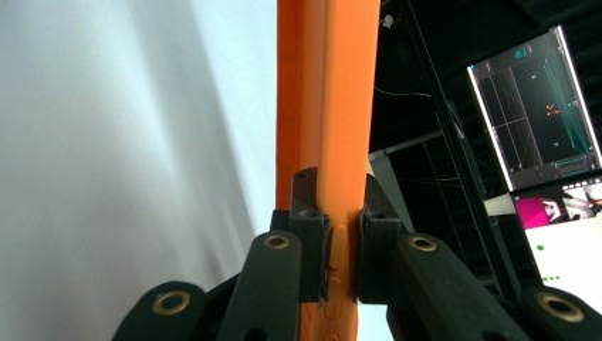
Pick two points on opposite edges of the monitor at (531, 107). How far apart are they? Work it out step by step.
Actual span ~ 51.4 cm
Opposite edges: (513, 48), (554, 178)
Span in pixels = sqrt((554 - 513)**2 + (178 - 48)**2) = 136 px
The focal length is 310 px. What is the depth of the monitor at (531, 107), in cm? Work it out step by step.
Depth = focal length * actual span / span in pixels = 310 * 51.4 / 136 = 117.2 cm
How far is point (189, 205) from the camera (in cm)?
16.0
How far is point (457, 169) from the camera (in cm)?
97.5
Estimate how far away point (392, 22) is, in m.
1.390
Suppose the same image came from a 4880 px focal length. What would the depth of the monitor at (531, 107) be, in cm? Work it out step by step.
Depth = focal length * actual span / span in pixels = 4880 * 51.4 / 136 = 1844.4 cm
